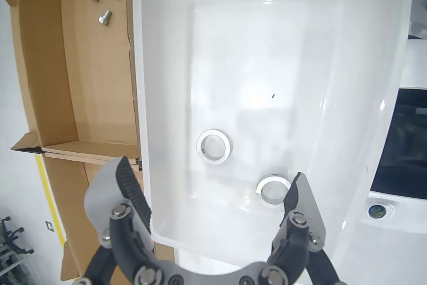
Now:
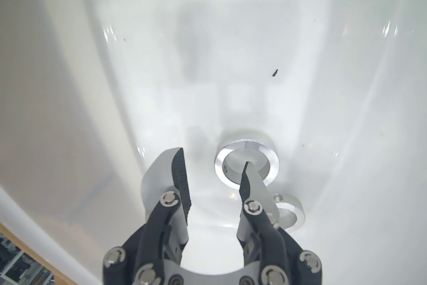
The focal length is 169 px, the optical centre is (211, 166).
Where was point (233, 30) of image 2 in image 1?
[254, 75]
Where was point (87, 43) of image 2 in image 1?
[181, 73]
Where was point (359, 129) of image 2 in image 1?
[322, 128]
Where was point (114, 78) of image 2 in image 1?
[189, 92]
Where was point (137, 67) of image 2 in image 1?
[203, 88]
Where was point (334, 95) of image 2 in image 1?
[304, 108]
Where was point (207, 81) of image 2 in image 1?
[238, 97]
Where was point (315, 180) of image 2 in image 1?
[300, 164]
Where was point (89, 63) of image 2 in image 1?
[178, 83]
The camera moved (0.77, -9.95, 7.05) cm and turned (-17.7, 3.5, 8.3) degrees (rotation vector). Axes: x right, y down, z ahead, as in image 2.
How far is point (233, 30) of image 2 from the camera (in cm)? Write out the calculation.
Same point in image 1: (254, 75)
Lens distortion: too large to triangulate
Depth by eye: about 9.3 cm
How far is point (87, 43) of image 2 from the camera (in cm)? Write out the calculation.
Same point in image 1: (181, 73)
Lens distortion: too large to triangulate
Depth by eye: about 10.8 cm
